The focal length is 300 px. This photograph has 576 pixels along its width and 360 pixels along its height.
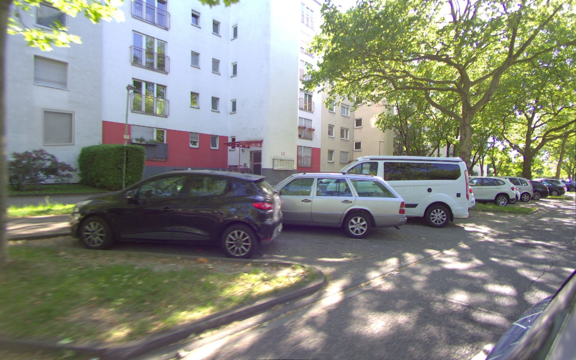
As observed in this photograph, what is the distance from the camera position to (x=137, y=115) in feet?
60.0

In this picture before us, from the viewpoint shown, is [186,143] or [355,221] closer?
[355,221]

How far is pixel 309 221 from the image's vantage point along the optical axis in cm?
711

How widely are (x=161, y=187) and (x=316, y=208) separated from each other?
3542 millimetres

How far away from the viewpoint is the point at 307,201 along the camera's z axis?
7.07m

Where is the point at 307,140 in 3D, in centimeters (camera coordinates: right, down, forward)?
(245, -356, 3053)

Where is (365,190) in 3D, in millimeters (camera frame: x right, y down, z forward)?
(2282, 382, 8387)

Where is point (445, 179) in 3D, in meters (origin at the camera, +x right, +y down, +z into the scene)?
(4.75, 0.08, 8.78)

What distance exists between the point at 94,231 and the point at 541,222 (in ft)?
44.2

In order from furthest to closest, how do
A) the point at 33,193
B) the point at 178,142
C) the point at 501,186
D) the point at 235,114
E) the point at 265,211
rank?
the point at 235,114 → the point at 178,142 → the point at 501,186 → the point at 33,193 → the point at 265,211

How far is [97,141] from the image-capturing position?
16.6m

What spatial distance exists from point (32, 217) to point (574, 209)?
2239cm

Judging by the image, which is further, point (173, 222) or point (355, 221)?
point (355, 221)

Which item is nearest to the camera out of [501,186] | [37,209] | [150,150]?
[37,209]

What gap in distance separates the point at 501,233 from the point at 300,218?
228 inches

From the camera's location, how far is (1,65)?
3.66 metres

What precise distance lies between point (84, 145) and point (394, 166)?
15908mm

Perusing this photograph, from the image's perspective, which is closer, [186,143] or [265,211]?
[265,211]

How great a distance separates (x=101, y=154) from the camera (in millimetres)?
12992

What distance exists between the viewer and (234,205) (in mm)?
5021

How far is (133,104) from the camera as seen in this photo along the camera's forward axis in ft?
59.6

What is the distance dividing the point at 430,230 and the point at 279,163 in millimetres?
13922

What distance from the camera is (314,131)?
103 ft
